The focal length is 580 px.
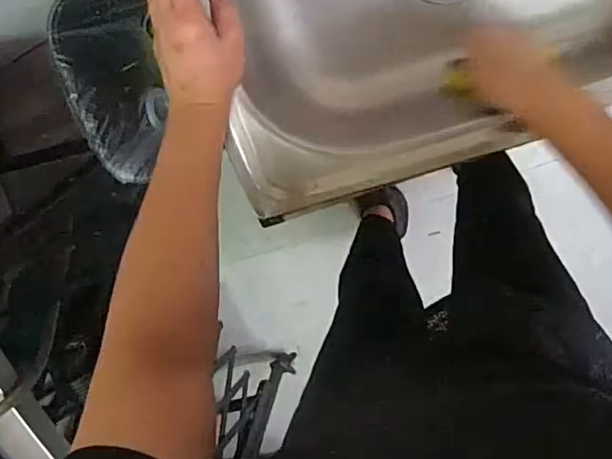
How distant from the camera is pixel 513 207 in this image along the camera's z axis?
33.65 inches

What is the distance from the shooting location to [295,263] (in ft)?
4.939

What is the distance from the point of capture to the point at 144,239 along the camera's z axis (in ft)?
1.271

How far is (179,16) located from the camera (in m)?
0.430

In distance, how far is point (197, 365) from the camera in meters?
0.359

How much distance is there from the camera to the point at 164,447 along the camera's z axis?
31.7 cm

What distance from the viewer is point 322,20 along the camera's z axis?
0.566 metres

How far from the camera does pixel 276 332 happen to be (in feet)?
5.310
